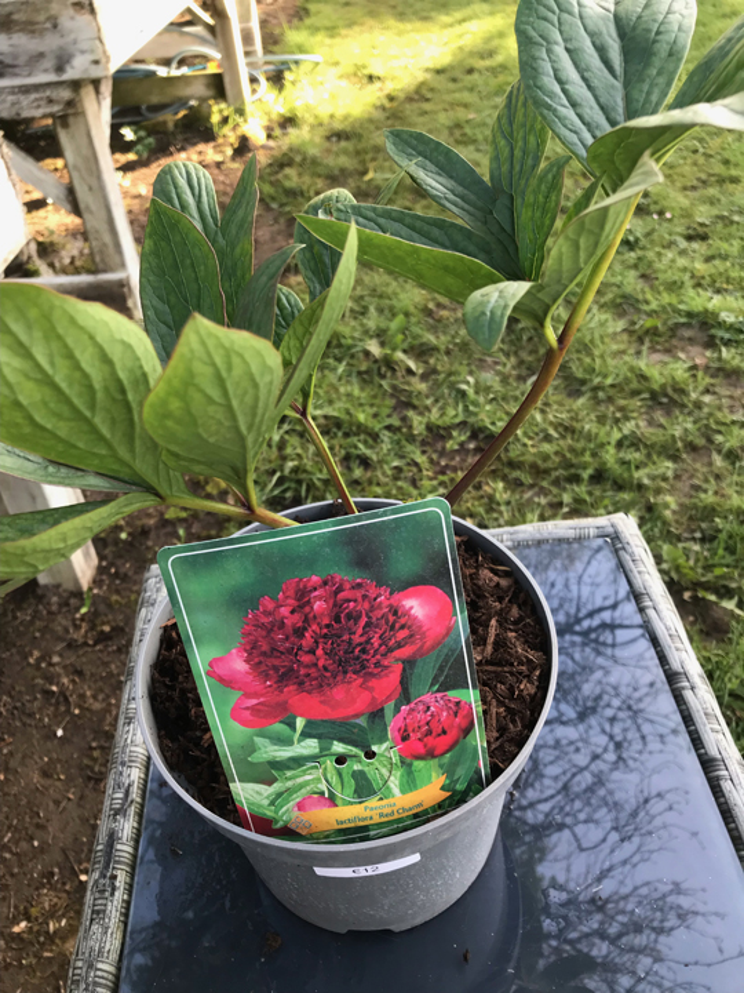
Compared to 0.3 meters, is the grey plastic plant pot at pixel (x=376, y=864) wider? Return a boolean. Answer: False
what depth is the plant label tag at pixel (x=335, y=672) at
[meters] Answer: About 0.458 meters
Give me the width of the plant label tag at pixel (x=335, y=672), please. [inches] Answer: About 4.7 inches
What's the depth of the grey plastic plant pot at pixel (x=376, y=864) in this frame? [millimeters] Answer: About 469 millimeters
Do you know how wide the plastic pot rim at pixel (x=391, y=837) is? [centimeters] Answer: About 18.3 centimeters
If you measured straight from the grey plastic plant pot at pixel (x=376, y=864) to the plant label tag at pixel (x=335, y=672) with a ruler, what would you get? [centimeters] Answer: About 8.9 centimeters
